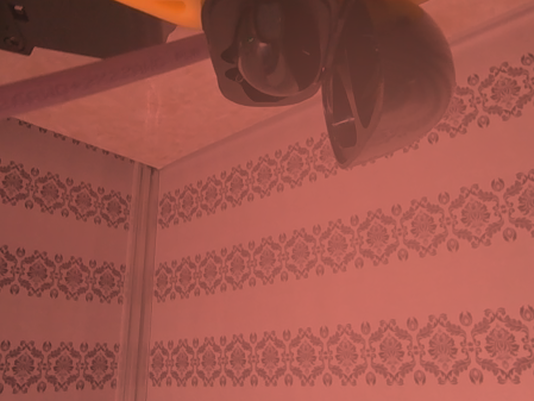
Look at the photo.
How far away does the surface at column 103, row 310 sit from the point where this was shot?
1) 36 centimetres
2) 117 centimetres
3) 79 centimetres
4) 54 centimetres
3
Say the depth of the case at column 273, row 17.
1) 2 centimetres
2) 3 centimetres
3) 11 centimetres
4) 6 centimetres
4
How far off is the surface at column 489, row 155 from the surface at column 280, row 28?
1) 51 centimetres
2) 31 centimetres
1
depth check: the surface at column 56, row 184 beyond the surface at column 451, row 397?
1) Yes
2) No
1
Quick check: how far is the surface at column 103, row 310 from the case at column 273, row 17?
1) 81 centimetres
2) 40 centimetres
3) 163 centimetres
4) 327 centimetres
1
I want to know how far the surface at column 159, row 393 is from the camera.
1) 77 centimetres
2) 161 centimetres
1
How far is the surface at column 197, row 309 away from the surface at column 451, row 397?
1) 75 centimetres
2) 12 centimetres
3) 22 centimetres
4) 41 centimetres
4
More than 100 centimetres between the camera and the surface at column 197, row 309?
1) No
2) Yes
1
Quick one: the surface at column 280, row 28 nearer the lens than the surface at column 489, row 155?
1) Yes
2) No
1
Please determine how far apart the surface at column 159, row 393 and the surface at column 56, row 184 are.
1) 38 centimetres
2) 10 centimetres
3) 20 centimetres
1
